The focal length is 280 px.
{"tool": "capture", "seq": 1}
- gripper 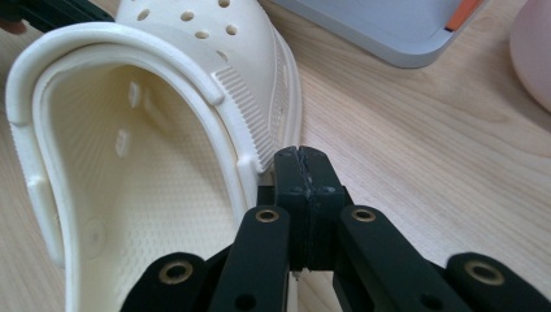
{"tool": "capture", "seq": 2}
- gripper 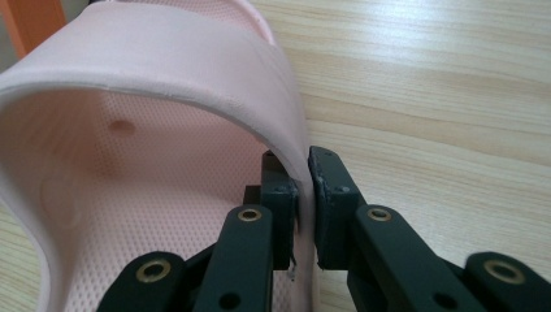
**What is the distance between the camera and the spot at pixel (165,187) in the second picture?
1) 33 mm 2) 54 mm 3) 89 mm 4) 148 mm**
4

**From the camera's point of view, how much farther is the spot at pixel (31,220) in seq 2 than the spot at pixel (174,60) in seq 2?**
22 mm

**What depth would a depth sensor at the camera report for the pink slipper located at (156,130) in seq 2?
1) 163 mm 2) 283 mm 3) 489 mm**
1

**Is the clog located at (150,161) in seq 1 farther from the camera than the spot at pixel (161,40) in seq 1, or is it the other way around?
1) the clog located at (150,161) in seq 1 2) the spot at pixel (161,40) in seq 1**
1

